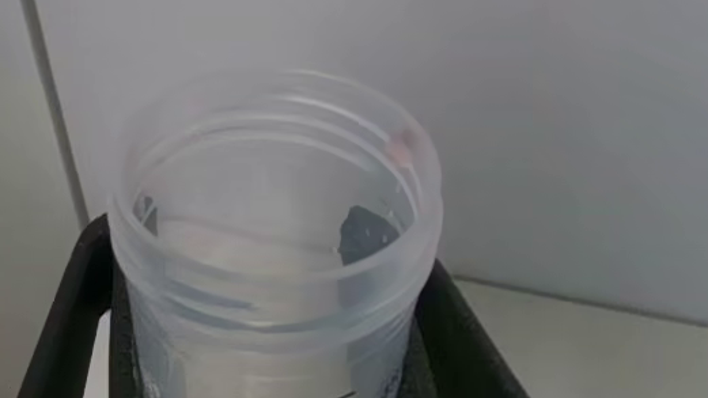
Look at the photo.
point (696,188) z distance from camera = 33.0 cm
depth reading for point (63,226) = 42.0 cm
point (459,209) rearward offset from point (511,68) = 5.7 cm
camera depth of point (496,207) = 35.5 cm
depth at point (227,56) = 31.9 cm
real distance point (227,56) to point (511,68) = 9.7 cm
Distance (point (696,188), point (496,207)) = 6.7 cm
